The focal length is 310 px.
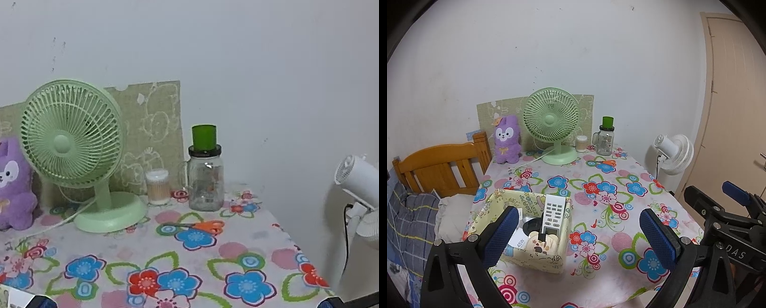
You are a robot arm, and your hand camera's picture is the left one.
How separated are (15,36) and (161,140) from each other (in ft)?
1.505

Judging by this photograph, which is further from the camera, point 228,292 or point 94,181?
point 94,181

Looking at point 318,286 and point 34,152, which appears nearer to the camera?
point 318,286

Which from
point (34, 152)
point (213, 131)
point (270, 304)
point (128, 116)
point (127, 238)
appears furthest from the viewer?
point (128, 116)

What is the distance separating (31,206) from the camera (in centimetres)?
65.6

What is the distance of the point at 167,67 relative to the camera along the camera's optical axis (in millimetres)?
721

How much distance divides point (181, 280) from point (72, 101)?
0.353 metres

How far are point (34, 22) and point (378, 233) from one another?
3.268 ft

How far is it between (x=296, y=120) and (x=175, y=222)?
43.6 centimetres

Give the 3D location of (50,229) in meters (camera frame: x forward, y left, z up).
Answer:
(0.638, 0.318, -0.161)

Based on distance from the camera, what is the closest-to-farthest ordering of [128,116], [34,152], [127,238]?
[34,152] < [127,238] < [128,116]

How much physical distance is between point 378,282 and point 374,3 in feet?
3.630

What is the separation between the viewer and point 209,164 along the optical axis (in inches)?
25.84

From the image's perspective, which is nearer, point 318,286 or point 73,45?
point 318,286

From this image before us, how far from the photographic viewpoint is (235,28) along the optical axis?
2.350ft

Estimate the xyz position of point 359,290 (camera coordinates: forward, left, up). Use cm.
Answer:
(107.7, -72.9, -54.6)

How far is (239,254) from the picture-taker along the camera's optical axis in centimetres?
52.0

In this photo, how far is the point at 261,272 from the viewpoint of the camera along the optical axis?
46.7 centimetres

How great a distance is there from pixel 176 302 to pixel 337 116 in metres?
0.689

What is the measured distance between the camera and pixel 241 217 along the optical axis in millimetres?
645

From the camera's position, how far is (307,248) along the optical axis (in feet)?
3.090

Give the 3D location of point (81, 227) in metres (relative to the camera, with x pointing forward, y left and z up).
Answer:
(0.634, 0.237, -0.154)

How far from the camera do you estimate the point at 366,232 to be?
718 mm
